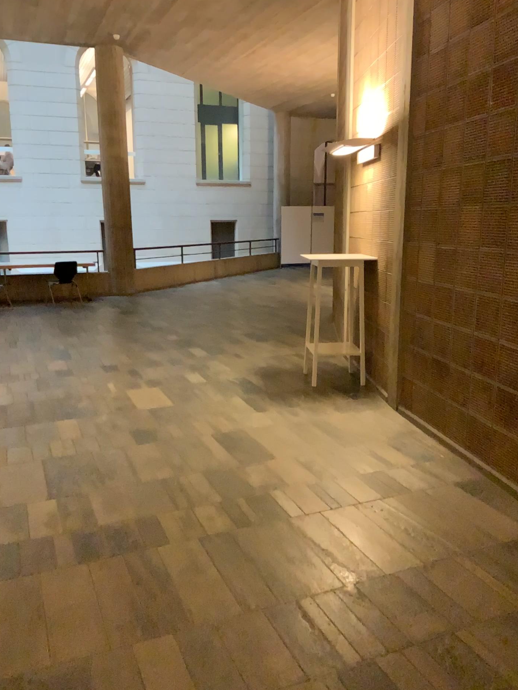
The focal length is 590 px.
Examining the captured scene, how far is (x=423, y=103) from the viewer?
13.3 ft

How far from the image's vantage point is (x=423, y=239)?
4.17 meters

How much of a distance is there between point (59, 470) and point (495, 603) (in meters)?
2.49

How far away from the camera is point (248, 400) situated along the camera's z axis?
4950mm

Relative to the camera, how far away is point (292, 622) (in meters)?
2.25

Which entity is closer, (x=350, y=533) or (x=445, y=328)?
(x=350, y=533)

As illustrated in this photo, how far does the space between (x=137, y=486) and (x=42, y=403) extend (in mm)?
1901

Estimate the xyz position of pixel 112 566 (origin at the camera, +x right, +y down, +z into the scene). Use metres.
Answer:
(-0.64, 0.97, 2.60)

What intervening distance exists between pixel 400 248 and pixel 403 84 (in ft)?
3.83

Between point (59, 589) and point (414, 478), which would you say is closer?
point (59, 589)

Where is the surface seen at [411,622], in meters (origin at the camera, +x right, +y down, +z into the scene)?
(0.58, 1.05, 2.25)

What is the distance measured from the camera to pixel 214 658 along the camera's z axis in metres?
2.06

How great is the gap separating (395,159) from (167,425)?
265 cm

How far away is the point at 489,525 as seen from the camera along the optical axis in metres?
2.95

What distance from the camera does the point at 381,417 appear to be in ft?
15.1

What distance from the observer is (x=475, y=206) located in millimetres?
3482

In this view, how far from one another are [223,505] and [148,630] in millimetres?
1008

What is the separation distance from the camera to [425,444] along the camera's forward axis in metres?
4.02

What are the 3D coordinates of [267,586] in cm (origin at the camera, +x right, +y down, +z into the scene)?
(4, 101, 247)

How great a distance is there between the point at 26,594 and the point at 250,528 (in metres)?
1.06

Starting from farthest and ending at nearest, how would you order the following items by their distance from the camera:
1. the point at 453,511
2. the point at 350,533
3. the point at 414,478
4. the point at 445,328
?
the point at 445,328
the point at 414,478
the point at 453,511
the point at 350,533

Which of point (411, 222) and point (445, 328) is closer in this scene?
point (445, 328)

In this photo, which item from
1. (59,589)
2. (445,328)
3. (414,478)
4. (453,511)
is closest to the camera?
(59,589)
